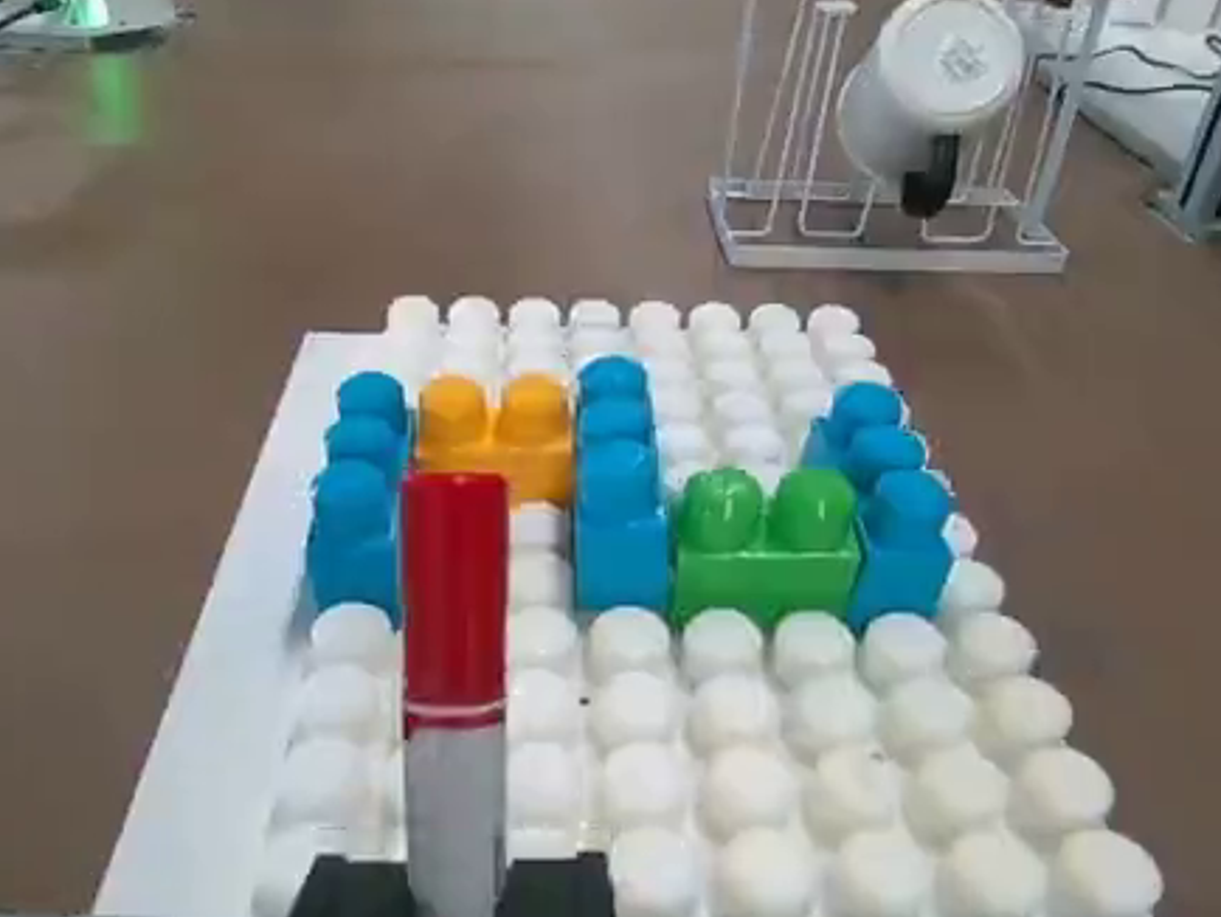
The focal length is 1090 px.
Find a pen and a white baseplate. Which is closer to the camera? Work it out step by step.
Pen: at (451, 639), depth ≈ 12.6 cm
White baseplate: at (803, 758), depth ≈ 33.3 cm
Depths: 12.6 < 33.3
Answer: pen
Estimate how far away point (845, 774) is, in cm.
32.0
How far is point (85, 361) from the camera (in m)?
0.58
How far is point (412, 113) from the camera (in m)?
0.96
